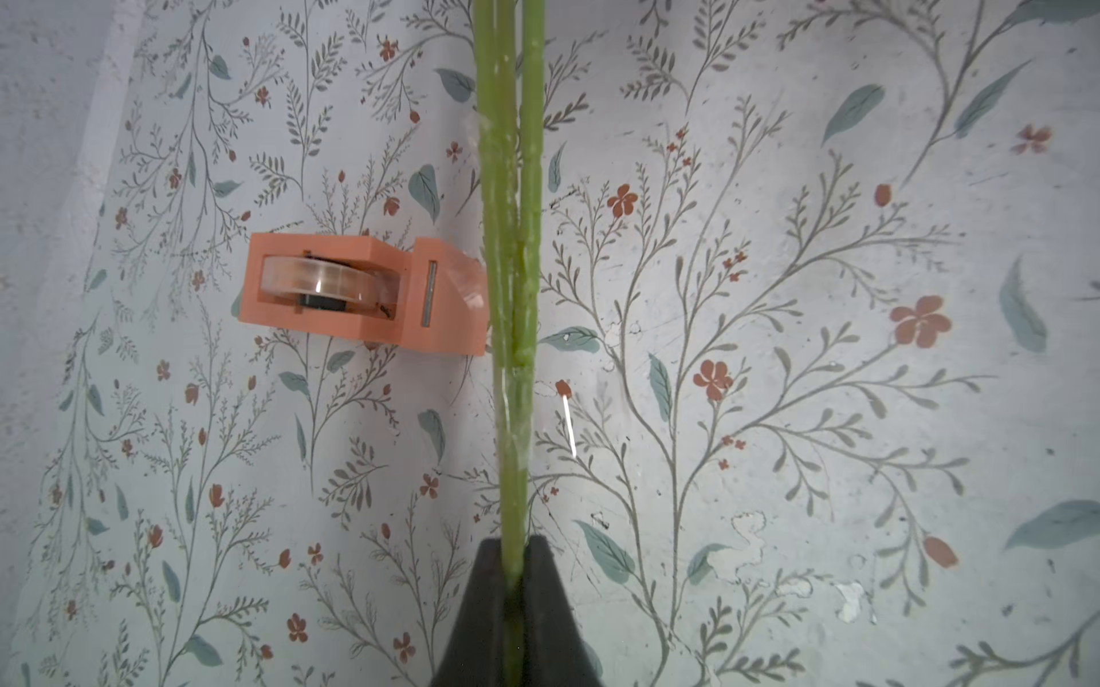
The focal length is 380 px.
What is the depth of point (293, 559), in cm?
24.7
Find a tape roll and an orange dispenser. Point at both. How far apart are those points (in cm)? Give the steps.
Tape roll: at (292, 275), depth ≈ 17.7 cm
Orange dispenser: at (345, 287), depth ≈ 17.5 cm
Difference in the image plane ≈ 2.6 cm
Depth difference = 17.7 - 17.5 = 0.2 cm
Distance = sqrt(difference in the image plane^2 + depth difference^2) = sqrt(2.6^2 + 0.2^2) = 2.6 cm
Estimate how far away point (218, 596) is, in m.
0.27
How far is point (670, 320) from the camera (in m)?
0.17
